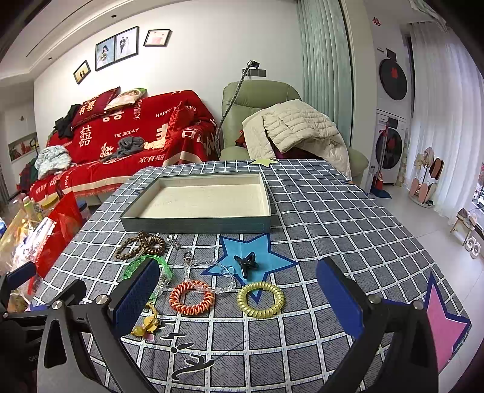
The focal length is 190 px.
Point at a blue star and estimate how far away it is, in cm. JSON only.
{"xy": [269, 262], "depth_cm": 26.1}
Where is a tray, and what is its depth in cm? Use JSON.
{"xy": [204, 202], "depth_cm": 41.8}
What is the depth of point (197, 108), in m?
1.608
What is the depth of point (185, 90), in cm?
157.0
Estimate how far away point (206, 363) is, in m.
0.136
